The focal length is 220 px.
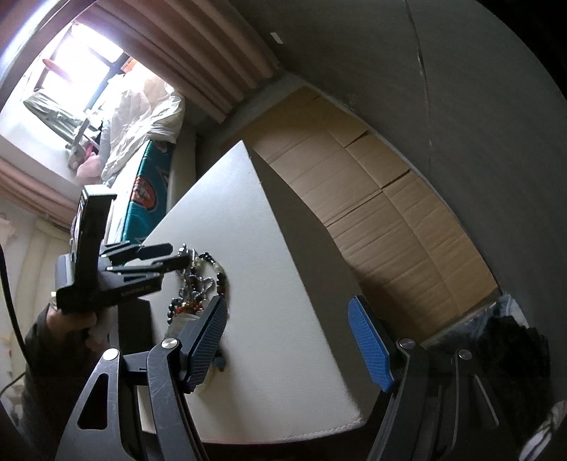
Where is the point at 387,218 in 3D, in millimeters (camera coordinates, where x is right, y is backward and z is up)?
(298, -589, 75)

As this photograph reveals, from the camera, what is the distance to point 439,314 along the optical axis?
0.426m

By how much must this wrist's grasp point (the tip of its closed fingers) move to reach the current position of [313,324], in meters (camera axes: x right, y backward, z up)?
(0.019, -0.022, -0.022)

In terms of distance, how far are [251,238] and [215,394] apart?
0.550 feet

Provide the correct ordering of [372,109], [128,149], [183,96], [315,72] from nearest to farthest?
1. [372,109]
2. [315,72]
3. [128,149]
4. [183,96]

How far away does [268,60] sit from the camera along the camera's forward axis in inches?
45.26

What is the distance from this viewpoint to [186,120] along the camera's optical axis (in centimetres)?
132.3

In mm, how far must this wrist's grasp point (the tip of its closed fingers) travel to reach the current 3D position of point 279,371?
68

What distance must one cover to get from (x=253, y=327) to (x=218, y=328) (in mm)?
89

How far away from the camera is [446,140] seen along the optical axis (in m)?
0.341

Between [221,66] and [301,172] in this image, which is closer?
[301,172]

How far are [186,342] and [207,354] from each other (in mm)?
11

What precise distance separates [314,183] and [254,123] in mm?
696

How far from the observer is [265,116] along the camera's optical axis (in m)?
1.126

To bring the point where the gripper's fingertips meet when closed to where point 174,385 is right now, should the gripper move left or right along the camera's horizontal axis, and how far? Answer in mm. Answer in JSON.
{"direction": "left", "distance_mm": 36}

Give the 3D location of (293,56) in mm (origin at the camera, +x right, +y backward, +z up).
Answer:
(43, -876, 1031)

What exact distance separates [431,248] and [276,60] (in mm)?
1585

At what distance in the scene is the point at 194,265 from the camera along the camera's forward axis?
9.82 inches

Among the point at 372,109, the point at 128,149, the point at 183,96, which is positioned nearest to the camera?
the point at 372,109

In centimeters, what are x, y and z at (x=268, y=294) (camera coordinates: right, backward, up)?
(-1.5, -18.3, -4.3)

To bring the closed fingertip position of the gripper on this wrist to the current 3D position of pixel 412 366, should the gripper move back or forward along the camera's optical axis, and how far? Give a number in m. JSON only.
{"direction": "back", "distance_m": 0.072}

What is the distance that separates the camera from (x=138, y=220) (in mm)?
577

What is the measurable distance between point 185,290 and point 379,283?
0.478 m

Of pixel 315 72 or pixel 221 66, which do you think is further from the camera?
pixel 221 66

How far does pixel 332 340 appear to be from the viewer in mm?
148

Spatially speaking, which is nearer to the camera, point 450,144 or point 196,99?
point 450,144

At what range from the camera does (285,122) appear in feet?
3.300
